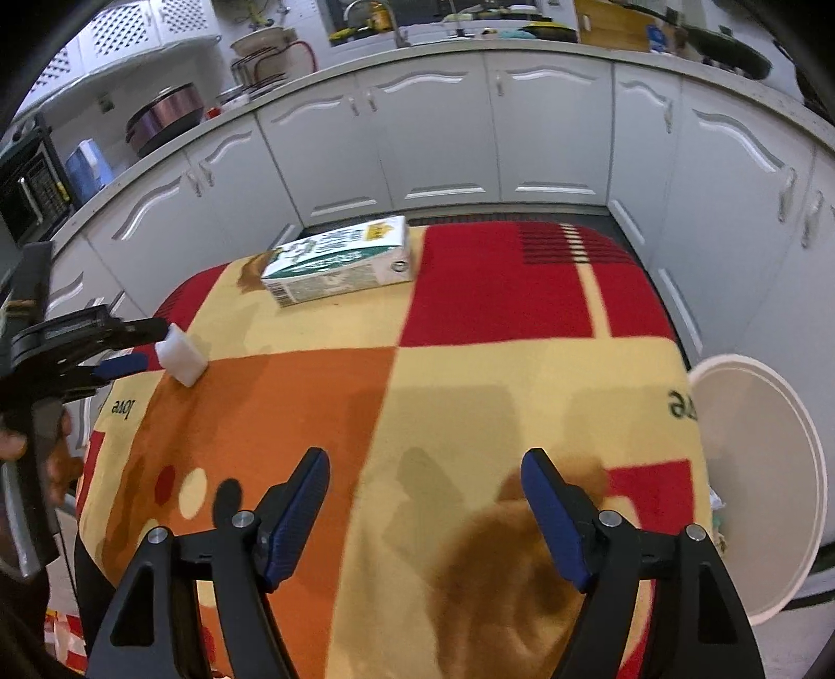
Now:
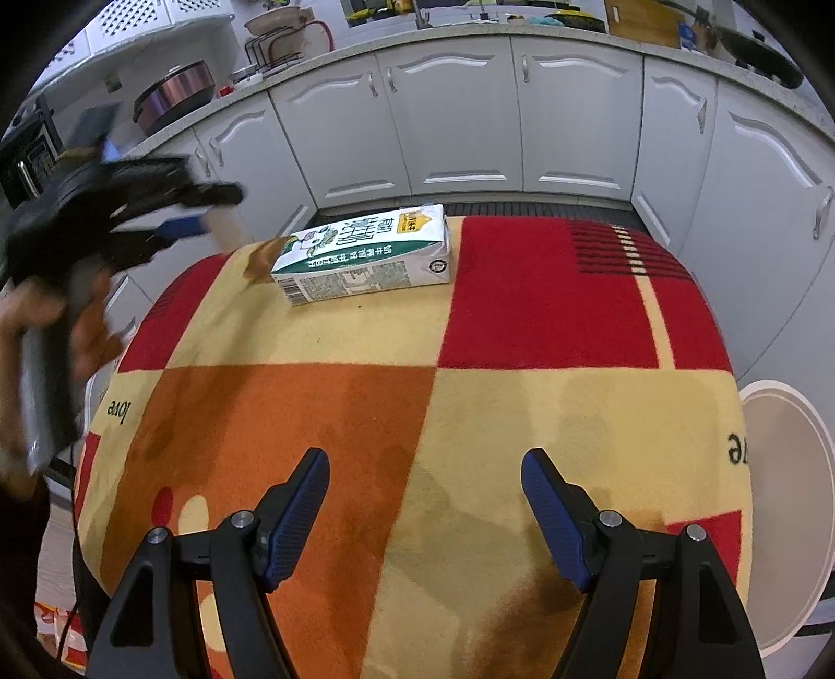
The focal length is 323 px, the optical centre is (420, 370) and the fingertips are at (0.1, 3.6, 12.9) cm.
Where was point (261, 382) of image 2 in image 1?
[253, 371]
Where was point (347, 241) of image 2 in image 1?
[324, 249]
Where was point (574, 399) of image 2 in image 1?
[515, 367]
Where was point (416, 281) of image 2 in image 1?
[382, 280]
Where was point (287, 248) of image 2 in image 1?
[275, 258]
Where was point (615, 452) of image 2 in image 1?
[553, 409]
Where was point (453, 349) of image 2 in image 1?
[411, 333]
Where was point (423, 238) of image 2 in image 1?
[386, 244]
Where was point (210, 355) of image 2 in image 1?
[208, 354]
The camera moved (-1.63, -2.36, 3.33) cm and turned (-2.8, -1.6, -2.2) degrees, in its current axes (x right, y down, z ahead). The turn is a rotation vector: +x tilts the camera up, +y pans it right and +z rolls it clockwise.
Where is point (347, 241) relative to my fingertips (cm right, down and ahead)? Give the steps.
Same point in image 1: (324, 249)
Lens distortion: too large to triangulate
Depth ≈ 19.1 cm
Right of the camera ≈ -4.7 cm
Down from the camera ≈ -8.3 cm
From the fingertips = (right, down, depth) − fingertips = (-4.7, -8.3, 19.1) − (0.1, 3.6, 12.9) = (-4.8, -11.9, 6.2) cm
Would closing now pinch that exact spot? no
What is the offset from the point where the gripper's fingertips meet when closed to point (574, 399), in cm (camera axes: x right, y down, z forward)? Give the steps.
Same point in image 1: (515, 367)
Lens distortion: too large to triangulate
Depth ≈ 14.5 cm
Right of the camera ≈ 7.6 cm
Down from the camera ≈ 1.4 cm
From the fingertips = (right, down, depth) − fingertips = (7.6, 1.4, 14.5) − (0.1, 3.6, 12.9) = (7.5, -2.2, 1.6) cm
Would closing now pinch that exact spot? no
